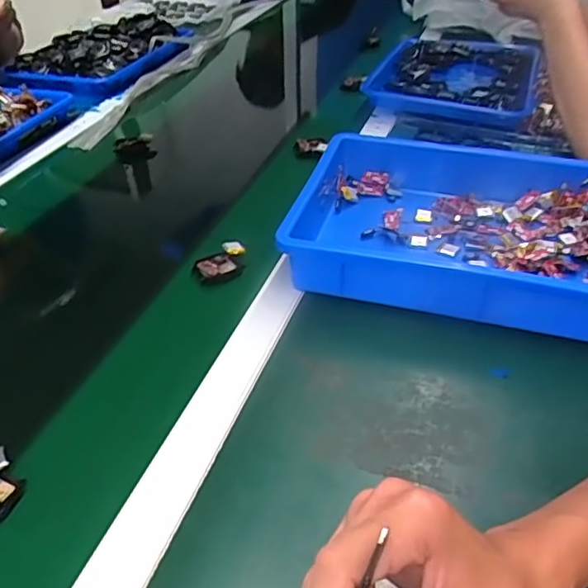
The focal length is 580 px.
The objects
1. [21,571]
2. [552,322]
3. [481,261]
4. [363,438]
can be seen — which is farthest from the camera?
[481,261]

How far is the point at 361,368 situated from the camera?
483 millimetres

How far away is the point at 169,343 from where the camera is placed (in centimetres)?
52.9

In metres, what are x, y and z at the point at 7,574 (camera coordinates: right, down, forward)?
(-0.176, 0.172, 0.358)

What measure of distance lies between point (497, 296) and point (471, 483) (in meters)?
0.165

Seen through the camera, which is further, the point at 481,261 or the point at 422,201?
the point at 422,201

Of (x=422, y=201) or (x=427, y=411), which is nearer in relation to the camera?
(x=427, y=411)

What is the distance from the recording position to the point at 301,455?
1.356 feet

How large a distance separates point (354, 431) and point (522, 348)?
0.574 ft

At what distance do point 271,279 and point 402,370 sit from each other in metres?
0.158

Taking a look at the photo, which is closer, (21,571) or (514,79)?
(21,571)

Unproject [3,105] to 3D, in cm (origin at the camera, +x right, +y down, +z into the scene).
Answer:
(-42.7, -27.8, 85.8)

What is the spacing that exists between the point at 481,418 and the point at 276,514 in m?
0.173

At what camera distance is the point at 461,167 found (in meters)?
0.677

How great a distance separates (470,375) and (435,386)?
0.034 m

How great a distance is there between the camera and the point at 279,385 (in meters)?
0.463

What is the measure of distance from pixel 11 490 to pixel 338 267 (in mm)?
305

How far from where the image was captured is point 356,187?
0.694 metres

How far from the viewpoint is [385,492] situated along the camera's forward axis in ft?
0.905

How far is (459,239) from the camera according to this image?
61.7 cm

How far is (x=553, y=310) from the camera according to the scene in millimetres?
485

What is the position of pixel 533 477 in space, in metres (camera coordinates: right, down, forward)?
(0.164, 0.126, 0.399)

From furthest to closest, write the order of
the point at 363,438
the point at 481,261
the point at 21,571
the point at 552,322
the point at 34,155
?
the point at 34,155, the point at 481,261, the point at 552,322, the point at 363,438, the point at 21,571
